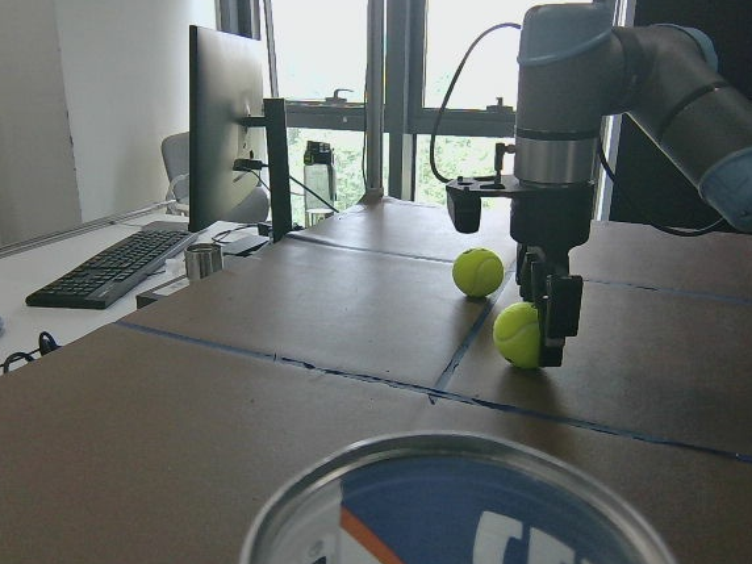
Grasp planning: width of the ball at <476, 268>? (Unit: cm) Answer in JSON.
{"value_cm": 6.5}
